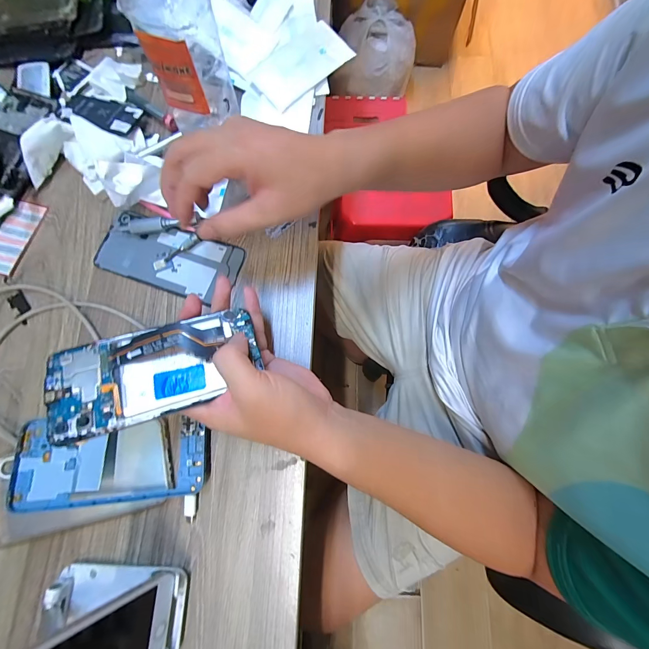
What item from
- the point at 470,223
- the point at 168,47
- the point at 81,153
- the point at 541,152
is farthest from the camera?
the point at 470,223

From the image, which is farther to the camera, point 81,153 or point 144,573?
point 81,153

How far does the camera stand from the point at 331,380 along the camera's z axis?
1.000 meters

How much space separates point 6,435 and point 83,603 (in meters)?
0.166

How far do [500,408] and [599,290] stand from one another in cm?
14.7

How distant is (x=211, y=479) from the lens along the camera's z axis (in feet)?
0.943

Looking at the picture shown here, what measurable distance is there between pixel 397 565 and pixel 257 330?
37.3cm

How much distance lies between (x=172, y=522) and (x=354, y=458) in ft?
0.578

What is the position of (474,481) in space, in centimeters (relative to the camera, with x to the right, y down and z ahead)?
(13.8, 14.5, 29.0)

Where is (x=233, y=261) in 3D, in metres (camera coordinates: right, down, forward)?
(-0.098, -0.068, 0.339)

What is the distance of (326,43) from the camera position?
389 millimetres

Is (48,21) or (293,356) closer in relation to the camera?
(293,356)

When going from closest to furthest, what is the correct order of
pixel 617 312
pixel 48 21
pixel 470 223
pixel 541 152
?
pixel 617 312
pixel 541 152
pixel 48 21
pixel 470 223

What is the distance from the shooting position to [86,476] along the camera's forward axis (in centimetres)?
27.5

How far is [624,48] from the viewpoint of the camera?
0.689 feet

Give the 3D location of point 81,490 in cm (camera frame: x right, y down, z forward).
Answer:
(-21.0, 14.3, 27.1)

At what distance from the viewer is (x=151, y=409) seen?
232mm

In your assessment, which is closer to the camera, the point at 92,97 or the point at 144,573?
the point at 144,573

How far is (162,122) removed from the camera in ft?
1.241

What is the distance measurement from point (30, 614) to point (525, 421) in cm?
46.0

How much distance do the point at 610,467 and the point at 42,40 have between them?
73.4 cm

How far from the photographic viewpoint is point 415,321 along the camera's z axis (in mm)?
471

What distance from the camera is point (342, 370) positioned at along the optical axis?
1008 mm
